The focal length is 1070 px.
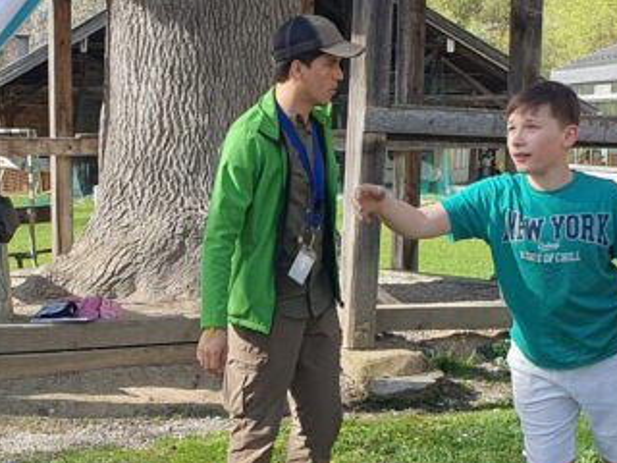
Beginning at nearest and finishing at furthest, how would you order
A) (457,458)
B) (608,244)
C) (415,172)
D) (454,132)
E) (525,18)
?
(608,244)
(457,458)
(454,132)
(525,18)
(415,172)

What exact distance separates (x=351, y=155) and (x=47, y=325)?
6.18 ft

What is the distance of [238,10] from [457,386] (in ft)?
8.88

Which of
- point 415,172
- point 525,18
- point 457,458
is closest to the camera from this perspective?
point 457,458

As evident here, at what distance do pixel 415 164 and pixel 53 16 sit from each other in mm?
4368

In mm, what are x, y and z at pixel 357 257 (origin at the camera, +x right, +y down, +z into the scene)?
(251, 141, 5923)

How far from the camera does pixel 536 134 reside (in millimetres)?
3170

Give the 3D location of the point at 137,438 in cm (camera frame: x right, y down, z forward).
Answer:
(-85, 103, 527)

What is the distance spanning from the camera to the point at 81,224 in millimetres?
22341

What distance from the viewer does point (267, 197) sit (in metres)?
3.52

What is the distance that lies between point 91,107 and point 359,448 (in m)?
13.3

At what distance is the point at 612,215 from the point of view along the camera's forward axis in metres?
3.23

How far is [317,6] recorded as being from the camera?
1573 centimetres

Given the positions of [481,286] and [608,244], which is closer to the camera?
[608,244]

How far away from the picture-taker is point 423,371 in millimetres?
6188

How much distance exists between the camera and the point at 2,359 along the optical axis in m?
5.65

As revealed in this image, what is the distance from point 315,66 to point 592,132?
3270mm

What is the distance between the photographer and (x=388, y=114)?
576 cm

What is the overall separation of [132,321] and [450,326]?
1890 mm

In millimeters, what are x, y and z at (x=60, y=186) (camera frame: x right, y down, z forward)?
(-2027, -372, 8582)

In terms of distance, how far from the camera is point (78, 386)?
5.79 metres

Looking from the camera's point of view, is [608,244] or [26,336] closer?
[608,244]
